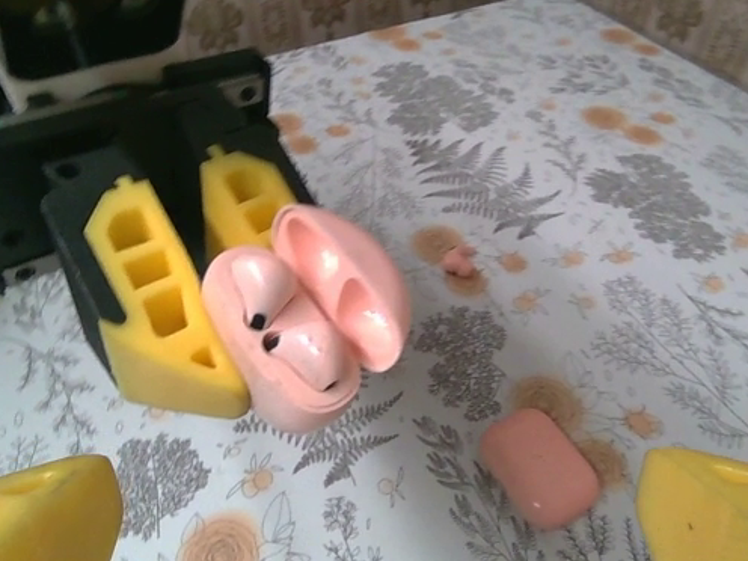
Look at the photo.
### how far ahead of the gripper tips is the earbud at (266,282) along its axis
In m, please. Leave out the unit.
0.051

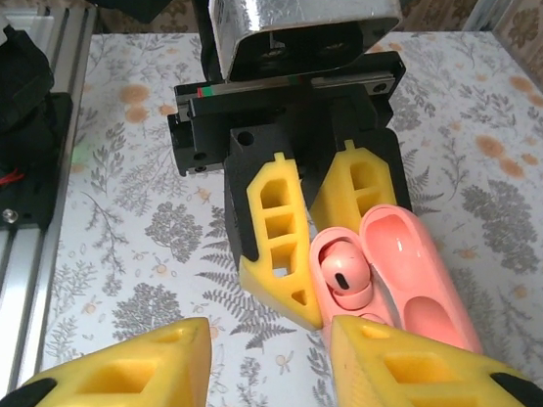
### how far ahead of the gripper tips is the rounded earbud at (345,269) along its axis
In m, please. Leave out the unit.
0.031

